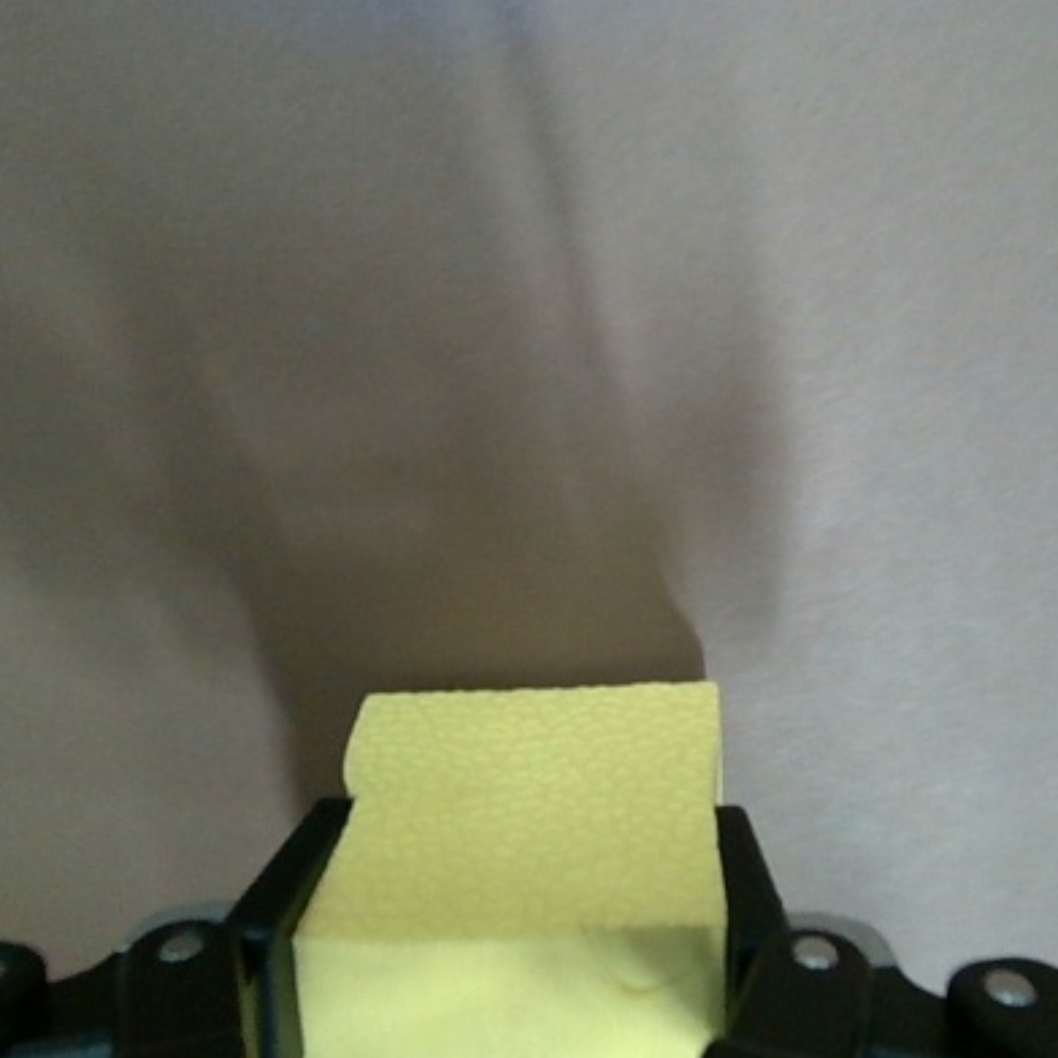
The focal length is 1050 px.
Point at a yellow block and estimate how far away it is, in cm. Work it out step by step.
Pixel: (512, 934)
Opposite edges: (312, 906), (723, 906)
Size in the image = 723 - 312 = 411 px
Physical size: about 4.8 cm
Depth = focal length * physical size / size in the image = 1050 * 4.8 / 411 = 12.3 cm
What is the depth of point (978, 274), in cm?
15.8
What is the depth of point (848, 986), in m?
0.11
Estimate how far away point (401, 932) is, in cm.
11.9
